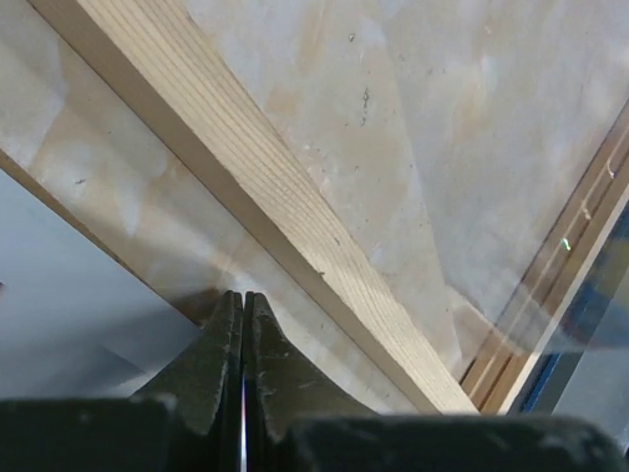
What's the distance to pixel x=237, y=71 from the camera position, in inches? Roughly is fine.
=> 5 inches
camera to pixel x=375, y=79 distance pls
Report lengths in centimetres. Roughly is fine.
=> 17 centimetres
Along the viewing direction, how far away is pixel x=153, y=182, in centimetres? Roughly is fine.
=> 12 centimetres
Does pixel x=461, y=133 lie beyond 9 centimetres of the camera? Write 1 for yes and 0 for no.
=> 1
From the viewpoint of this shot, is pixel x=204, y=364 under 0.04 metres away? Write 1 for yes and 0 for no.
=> 0
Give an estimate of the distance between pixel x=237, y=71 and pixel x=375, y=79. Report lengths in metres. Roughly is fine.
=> 0.05 metres
